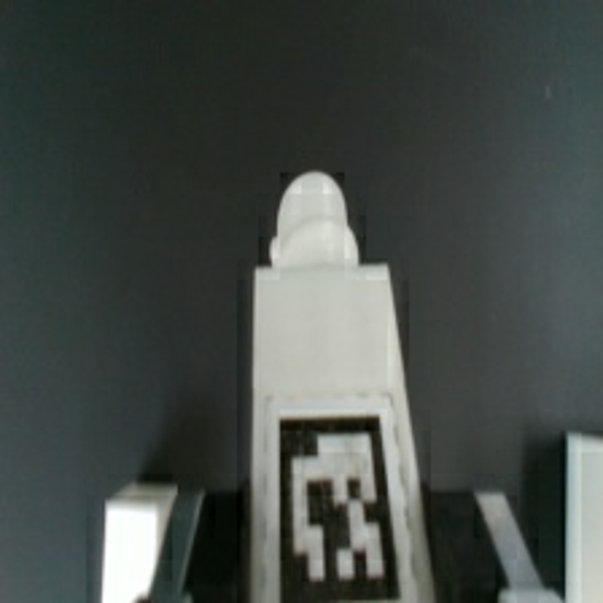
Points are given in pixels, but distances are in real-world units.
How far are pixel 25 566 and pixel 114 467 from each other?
0.152ft

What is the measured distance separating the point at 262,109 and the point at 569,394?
16.9cm

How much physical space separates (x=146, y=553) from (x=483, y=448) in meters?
0.152

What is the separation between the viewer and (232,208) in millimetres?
208

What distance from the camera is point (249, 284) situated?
206 millimetres

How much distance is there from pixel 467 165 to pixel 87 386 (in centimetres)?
19.3

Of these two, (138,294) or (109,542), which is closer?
(109,542)

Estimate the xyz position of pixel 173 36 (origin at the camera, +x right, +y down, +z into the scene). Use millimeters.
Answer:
(-66, -73, 212)

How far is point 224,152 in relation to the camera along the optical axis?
209 mm

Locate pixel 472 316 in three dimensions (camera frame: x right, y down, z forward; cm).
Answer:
(8.1, 0.5, 20.8)

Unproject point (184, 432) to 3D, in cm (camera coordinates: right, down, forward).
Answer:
(-5.7, 3.6, 20.0)

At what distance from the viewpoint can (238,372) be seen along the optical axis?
203mm

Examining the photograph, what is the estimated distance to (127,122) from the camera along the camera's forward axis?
0.208 meters

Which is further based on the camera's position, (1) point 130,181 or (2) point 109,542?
(1) point 130,181

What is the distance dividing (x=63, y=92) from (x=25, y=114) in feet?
0.062

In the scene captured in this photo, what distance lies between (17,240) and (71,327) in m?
0.035

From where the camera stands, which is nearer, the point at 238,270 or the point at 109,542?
the point at 109,542

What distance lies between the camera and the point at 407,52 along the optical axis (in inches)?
8.46

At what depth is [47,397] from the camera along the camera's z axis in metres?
0.199

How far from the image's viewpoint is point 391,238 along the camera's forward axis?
0.687 ft

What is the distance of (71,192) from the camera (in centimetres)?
20.5
